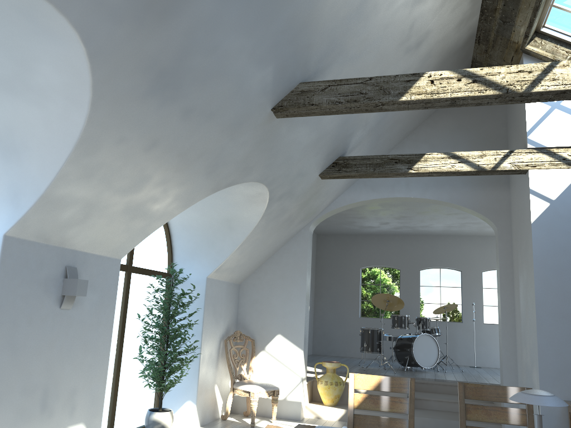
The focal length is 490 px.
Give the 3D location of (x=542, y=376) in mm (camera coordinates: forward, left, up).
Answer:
(4963, -2583, -1631)

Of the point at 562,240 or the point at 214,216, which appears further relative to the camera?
the point at 214,216

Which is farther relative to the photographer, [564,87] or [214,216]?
[214,216]

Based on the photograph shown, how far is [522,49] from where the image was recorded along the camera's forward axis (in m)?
5.64

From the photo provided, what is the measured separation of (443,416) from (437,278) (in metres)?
5.24

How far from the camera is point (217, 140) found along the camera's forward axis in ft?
13.3

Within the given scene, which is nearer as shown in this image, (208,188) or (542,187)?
(208,188)

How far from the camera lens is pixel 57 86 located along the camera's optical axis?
284cm

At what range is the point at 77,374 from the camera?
394 cm

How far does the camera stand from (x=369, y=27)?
4.23 metres

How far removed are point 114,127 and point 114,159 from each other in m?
0.30

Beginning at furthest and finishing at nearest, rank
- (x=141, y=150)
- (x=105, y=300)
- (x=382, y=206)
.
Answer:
(x=382, y=206) → (x=105, y=300) → (x=141, y=150)

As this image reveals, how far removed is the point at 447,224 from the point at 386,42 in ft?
21.7

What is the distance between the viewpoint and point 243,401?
7001 millimetres

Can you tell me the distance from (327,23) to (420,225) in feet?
24.9

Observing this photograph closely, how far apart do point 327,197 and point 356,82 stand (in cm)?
299

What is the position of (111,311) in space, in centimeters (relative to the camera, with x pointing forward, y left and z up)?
(436, 154, -86)

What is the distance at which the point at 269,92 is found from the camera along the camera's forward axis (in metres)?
4.00

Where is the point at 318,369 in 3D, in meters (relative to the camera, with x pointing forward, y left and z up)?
(8.58, -0.57, -2.70)

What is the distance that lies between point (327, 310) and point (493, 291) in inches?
152

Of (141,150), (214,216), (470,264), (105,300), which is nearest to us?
(141,150)

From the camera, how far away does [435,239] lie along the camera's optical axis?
38.6ft

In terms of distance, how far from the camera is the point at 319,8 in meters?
3.59
